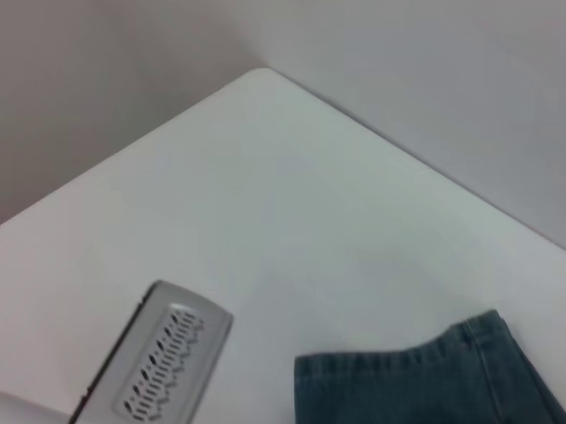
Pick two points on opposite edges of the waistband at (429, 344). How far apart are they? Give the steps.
Real size ≈ 17.4 cm
Endpoints: (295, 377), (506, 326)
Size in pixels = sqrt((506 - 295)^2 + (377 - 326)^2) = 217 px
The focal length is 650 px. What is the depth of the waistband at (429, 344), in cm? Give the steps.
Distance from the camera = focal length * real size / size in pixels = 650 * 17.4 / 217 = 52.1 cm
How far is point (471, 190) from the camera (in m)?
0.609
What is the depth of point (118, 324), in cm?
62.6
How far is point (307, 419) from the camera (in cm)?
50.3
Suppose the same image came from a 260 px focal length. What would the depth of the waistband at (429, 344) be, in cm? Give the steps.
Distance from the camera = focal length * real size / size in pixels = 260 * 17.4 / 217 = 20.8 cm
